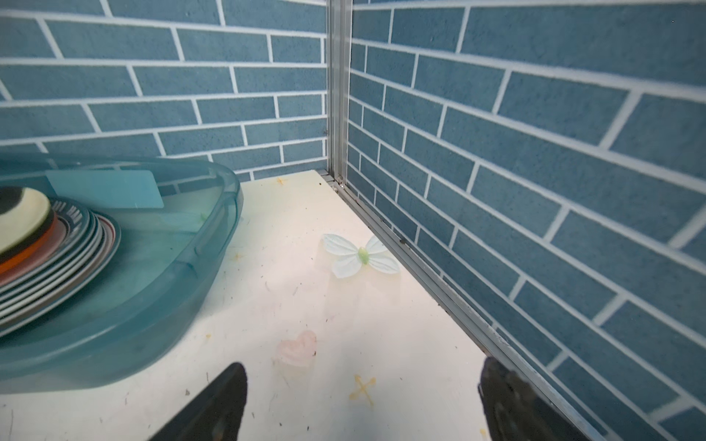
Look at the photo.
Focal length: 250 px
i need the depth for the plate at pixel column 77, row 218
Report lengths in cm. About 27.7 cm
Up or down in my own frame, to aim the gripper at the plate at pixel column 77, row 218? Down
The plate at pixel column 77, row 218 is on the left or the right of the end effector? Left
